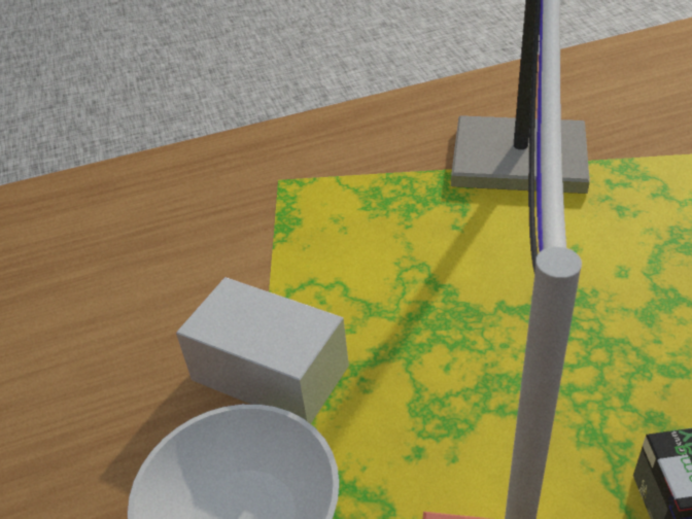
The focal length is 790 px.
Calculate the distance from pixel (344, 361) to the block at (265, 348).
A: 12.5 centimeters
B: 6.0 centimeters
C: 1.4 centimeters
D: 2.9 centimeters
B: 6.0 centimeters
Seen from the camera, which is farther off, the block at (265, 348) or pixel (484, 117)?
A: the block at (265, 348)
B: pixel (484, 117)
B: pixel (484, 117)
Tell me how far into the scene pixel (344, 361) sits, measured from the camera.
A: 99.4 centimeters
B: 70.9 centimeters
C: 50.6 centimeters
C: 50.6 centimeters
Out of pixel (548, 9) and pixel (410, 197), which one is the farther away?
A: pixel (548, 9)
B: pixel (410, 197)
B: pixel (410, 197)
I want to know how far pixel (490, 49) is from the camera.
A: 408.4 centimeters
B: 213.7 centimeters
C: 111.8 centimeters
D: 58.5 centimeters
B: 213.7 centimeters
